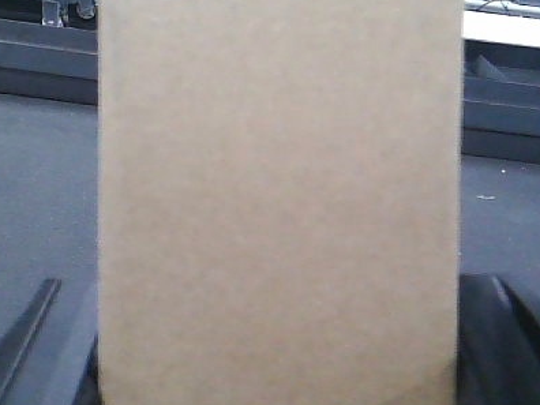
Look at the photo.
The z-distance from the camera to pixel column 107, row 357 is 9.3 cm.
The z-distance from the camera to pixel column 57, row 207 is 71.5 cm.
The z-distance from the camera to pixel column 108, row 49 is 8.9 cm.
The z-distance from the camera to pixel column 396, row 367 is 9.5 cm.
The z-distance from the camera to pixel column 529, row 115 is 97.1 cm.
